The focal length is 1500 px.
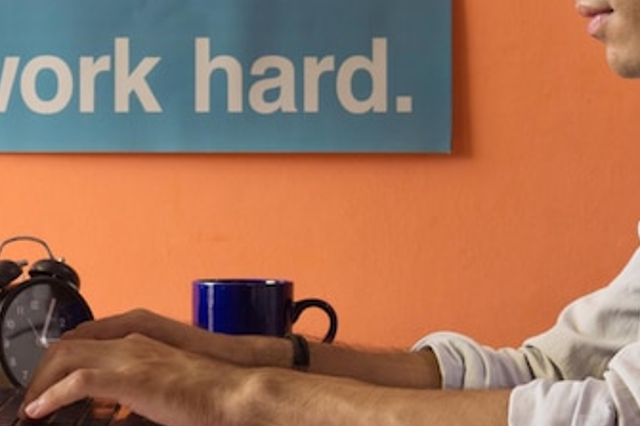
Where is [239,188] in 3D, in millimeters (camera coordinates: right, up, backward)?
(-112, 35, -2097)

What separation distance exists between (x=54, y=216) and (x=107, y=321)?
2.29 ft

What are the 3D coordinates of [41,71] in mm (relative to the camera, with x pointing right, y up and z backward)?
(-389, 197, -2070)

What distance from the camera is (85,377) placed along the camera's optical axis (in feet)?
3.84

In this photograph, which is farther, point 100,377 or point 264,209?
point 264,209

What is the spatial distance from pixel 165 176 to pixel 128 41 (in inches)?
7.7

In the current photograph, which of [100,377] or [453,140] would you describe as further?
[453,140]

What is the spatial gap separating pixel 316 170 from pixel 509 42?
0.32 meters

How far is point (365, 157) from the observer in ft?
6.90

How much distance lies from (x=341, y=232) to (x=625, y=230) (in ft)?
1.31

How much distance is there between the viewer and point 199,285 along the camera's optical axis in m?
1.72

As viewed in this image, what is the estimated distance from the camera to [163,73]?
2070mm

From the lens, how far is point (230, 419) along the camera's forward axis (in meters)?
1.14

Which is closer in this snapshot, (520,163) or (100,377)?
(100,377)

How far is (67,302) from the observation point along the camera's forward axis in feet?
4.97

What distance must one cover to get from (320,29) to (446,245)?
35cm

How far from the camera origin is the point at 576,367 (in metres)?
1.61

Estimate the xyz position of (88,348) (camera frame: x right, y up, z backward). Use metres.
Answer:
(-0.19, -0.11, -1.24)

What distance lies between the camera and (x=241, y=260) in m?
2.11

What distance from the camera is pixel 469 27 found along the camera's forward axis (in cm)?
210

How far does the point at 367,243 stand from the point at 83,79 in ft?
1.51
